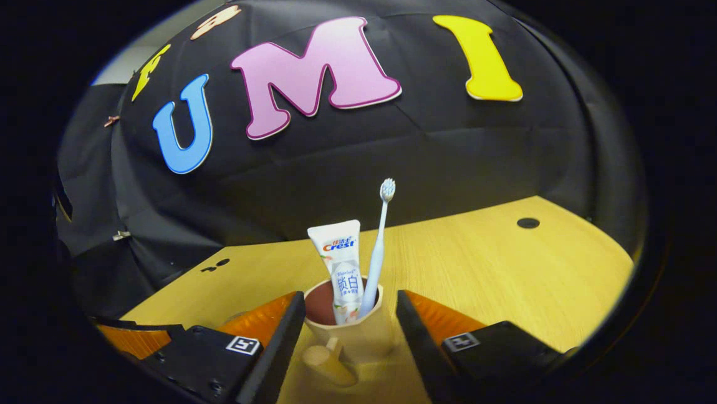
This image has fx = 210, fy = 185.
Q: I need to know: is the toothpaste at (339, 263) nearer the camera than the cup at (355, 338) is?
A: No
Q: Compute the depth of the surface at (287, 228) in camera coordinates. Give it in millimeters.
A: Roughly 543 millimeters
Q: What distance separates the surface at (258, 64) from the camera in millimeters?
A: Roughly 323 millimeters
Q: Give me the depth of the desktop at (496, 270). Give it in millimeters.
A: Roughly 220 millimeters
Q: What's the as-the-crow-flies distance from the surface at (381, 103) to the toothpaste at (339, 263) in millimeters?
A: Roughly 354 millimeters
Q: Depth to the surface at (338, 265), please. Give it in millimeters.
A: Roughly 163 millimeters
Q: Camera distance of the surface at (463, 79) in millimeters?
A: Roughly 309 millimeters
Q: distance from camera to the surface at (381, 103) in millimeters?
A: Roughly 361 millimeters
